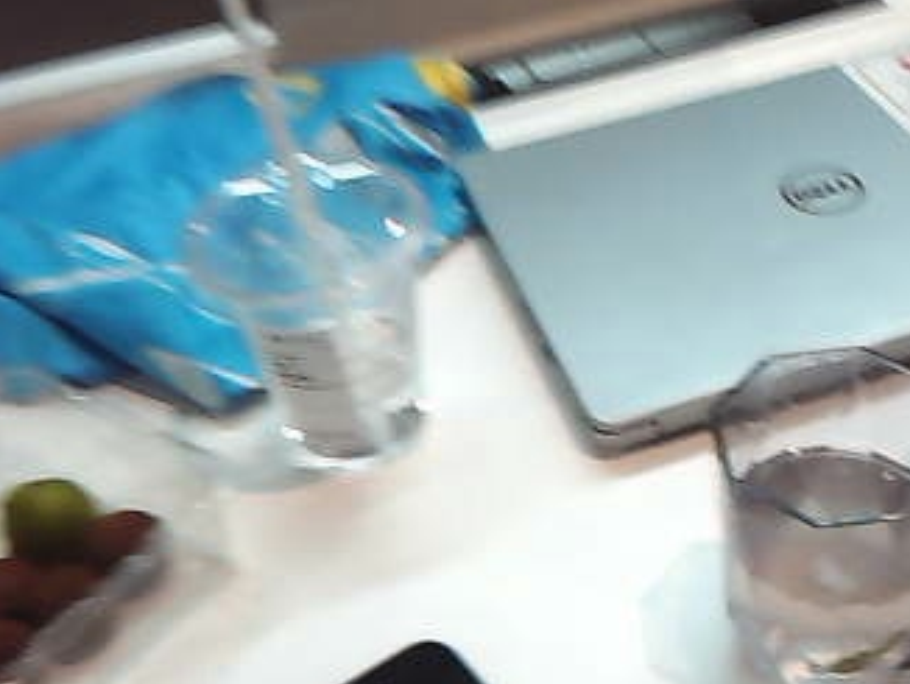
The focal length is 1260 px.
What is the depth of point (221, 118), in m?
0.700
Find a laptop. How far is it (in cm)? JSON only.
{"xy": [858, 202], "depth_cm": 61.8}
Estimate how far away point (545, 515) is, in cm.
51.1
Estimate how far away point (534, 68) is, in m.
0.787
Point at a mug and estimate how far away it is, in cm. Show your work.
Location: (849, 453)
Endpoints: (876, 353), (908, 667)
Size in the image = sqrt((908 - 876)^2 + (667 - 353)^2) = 316 px
True size: about 10.6 cm
Distance from the camera = focal length * true size / size in the image = 1260 * 10.6 / 316 = 42.3 cm
